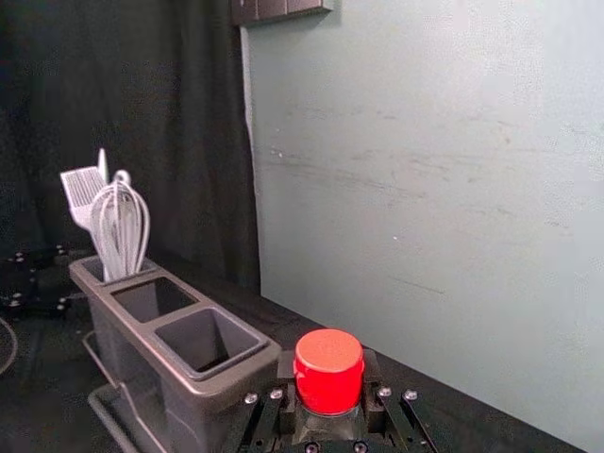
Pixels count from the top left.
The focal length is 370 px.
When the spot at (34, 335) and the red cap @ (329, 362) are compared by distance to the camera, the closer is the red cap @ (329, 362).
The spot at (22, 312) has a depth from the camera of 386 mm.
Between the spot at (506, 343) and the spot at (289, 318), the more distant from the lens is the spot at (506, 343).
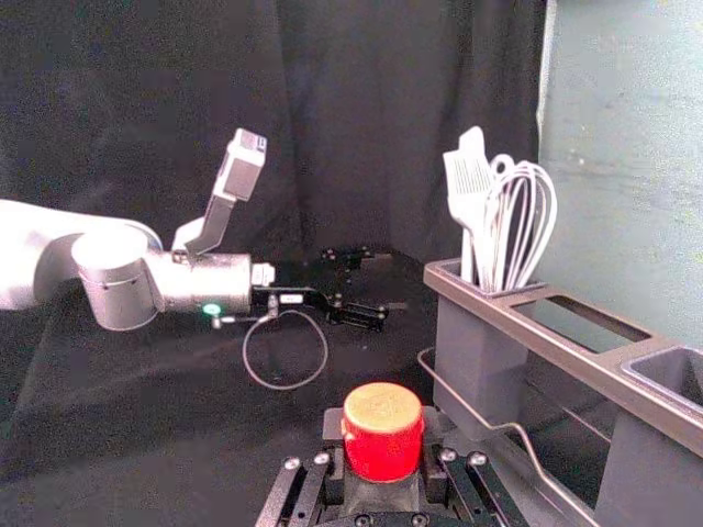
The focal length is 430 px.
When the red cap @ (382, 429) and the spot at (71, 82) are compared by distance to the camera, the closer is the red cap @ (382, 429).
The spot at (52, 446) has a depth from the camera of 371 mm.
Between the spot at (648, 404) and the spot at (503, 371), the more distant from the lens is the spot at (503, 371).
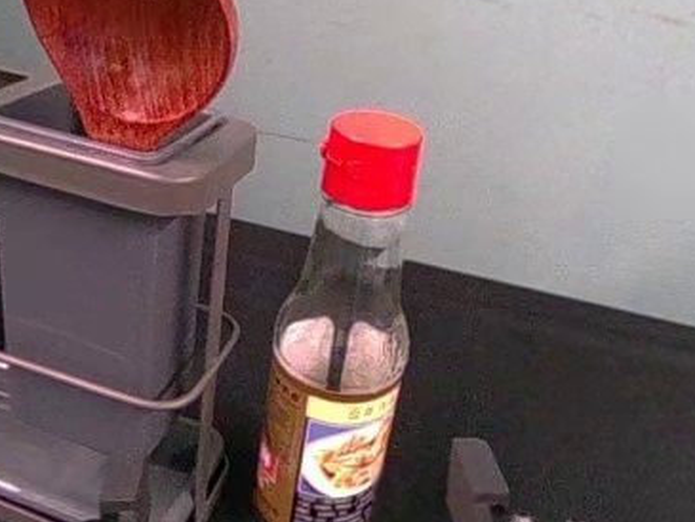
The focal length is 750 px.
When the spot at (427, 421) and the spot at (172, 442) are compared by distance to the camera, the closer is the spot at (172, 442).
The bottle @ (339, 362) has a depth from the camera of 250 mm.
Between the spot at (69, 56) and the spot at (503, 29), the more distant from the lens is the spot at (503, 29).
